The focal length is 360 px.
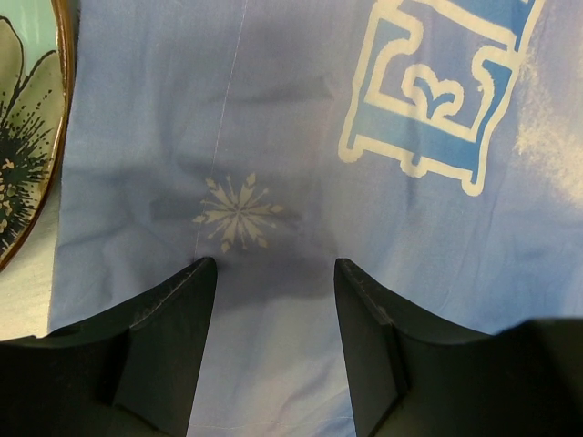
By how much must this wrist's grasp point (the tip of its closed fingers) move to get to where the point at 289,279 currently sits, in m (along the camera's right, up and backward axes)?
(0.006, -0.007, -0.006)

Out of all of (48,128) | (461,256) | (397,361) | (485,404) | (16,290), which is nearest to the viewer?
(485,404)

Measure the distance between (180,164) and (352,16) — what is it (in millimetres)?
82

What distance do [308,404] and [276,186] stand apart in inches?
4.72

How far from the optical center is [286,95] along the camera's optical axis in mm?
129

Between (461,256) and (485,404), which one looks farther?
(461,256)

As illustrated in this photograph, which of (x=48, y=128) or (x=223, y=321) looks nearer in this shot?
(x=48, y=128)

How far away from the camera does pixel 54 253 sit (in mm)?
125

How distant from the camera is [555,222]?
0.20m

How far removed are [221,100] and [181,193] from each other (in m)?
0.04

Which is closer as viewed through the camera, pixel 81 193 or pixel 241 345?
pixel 81 193

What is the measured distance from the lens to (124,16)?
0.11m

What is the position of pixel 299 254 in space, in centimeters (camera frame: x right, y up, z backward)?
(0.5, -1.3, -15.2)

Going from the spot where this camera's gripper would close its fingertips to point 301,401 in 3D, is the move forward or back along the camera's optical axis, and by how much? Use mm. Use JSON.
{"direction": "forward", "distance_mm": 34}

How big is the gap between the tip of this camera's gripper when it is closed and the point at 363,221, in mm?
43

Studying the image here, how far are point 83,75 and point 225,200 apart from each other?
61 millimetres

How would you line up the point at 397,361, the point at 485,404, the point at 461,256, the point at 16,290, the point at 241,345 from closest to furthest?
the point at 485,404 → the point at 397,361 → the point at 16,290 → the point at 241,345 → the point at 461,256

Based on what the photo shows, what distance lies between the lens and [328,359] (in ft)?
0.58

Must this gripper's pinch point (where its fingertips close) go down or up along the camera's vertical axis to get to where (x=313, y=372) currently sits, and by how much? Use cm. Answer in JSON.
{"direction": "down", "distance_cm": 5.7}

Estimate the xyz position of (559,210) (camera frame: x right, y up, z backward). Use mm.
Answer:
(148, 7, -192)

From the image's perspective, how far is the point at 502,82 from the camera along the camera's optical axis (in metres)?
0.15

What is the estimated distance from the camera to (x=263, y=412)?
0.18 meters

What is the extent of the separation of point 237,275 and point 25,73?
0.10m

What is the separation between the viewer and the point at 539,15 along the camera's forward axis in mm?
150

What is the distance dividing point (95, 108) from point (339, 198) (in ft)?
0.31

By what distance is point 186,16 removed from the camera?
113 mm

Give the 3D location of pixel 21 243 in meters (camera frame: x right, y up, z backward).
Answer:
(-0.080, -0.006, -0.106)
